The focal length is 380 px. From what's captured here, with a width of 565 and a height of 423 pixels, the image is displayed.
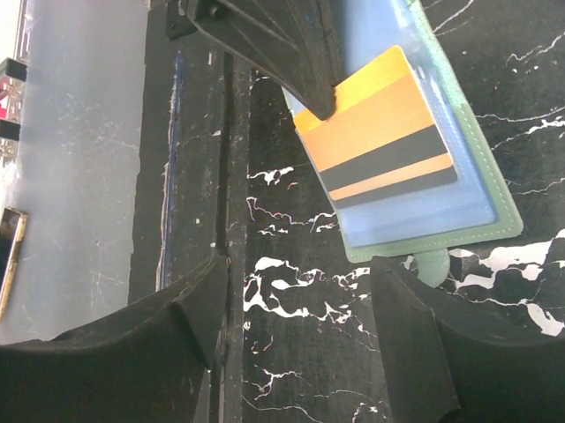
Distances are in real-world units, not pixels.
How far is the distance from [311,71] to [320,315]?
0.475ft

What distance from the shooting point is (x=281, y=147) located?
0.280m

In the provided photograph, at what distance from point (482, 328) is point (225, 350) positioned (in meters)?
0.251

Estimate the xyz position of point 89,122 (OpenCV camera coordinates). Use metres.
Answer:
(-0.241, -0.112, 0.491)

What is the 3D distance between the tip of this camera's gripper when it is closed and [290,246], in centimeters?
11.4

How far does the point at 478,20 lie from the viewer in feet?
0.661

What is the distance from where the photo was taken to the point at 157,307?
0.094 meters

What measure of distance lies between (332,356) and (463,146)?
0.146 meters

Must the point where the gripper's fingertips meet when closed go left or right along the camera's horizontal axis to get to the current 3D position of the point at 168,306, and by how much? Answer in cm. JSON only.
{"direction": "left", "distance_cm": 3.4}

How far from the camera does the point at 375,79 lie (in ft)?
0.535

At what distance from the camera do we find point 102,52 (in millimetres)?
498

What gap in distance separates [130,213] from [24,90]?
1.499ft

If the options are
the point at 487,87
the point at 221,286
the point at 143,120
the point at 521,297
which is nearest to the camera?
the point at 221,286

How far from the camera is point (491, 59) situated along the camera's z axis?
0.195m

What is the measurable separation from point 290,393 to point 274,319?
4.8cm

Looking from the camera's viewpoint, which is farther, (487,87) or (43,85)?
(43,85)

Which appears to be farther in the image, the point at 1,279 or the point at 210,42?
the point at 1,279

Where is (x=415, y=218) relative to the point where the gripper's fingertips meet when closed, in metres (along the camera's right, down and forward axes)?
(0.057, -0.017, 0.030)

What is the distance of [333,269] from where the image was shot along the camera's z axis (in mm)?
238

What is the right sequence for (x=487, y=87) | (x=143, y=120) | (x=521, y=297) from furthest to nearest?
(x=143, y=120) > (x=487, y=87) > (x=521, y=297)

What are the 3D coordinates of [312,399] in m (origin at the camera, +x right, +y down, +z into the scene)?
(0.019, 0.117, 0.234)

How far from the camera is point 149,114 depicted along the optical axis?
400mm

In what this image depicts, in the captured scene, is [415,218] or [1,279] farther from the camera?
[1,279]

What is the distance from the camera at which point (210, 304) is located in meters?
0.126

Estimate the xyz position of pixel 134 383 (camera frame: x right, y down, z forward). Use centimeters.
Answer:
(-2.7, 3.2, 7.1)

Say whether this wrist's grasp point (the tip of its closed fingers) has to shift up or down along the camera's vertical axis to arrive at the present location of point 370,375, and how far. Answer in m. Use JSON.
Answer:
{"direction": "down", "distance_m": 0.073}

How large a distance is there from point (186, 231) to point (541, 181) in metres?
0.267
